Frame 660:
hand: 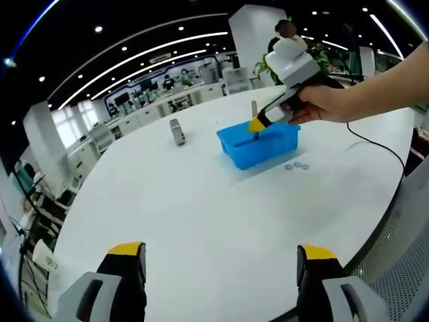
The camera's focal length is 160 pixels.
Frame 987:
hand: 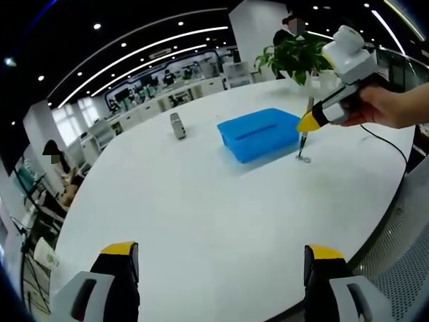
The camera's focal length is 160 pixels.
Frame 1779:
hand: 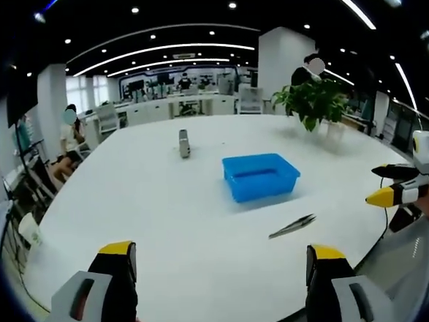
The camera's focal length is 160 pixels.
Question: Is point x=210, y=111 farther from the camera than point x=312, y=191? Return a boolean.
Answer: True

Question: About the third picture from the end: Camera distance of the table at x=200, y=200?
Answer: Approx. 27 centimetres

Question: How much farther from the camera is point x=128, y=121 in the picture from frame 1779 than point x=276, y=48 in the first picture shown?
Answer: 224 centimetres

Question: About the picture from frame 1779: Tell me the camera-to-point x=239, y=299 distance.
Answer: Approx. 15 centimetres

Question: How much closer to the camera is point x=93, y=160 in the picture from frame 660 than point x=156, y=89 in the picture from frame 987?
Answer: 244 centimetres

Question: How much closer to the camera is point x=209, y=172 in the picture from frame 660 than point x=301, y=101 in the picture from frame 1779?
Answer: 27 centimetres

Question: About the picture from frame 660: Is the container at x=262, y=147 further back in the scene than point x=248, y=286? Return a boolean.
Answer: True

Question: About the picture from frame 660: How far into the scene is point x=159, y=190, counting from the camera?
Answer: Approx. 33 centimetres

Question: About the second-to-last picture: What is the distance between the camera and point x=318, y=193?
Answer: Approx. 19 centimetres

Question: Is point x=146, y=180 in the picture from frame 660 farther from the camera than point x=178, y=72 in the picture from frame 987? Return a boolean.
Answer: False

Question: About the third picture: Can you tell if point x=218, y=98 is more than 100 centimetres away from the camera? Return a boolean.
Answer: True

